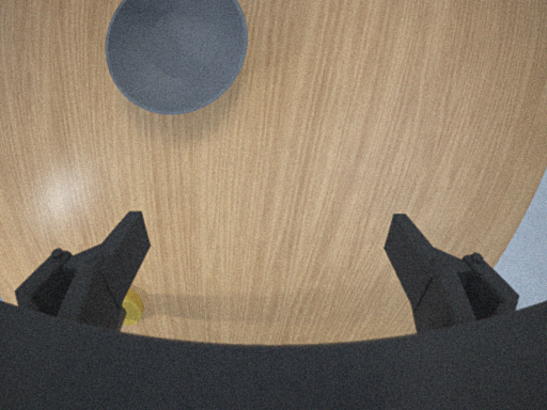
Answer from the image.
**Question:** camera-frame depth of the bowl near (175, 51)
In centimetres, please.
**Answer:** 21.6 cm

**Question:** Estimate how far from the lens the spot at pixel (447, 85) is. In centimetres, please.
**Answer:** 24.1 cm

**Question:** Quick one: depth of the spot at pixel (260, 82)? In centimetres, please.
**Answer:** 24.0 cm

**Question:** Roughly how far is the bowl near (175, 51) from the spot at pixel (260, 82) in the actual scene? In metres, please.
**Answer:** 0.083 m

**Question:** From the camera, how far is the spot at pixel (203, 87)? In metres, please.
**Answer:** 0.224 m

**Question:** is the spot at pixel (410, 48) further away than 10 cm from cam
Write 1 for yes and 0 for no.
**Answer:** 1

